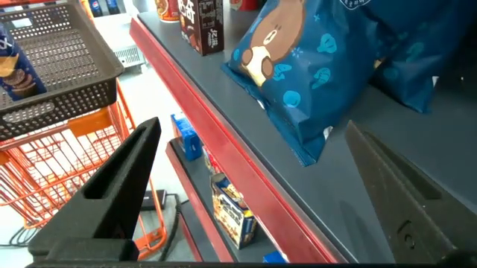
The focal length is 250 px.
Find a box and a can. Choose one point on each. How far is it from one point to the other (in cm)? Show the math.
Box: at (232, 213), depth ≈ 52.5 cm
Can: at (169, 15), depth ≈ 51.0 cm
Difference across the image ≈ 44.0 cm
Depth difference = 52.5 - 51.0 = 1.5 cm
Distance = √(difference across the image² + depth difference²) = √(44.0² + 1.5²) = 44.0 cm
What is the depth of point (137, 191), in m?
0.094
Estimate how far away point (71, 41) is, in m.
0.719
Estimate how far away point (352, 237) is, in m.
0.198
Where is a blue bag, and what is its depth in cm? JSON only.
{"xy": [422, 51], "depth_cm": 28.2}
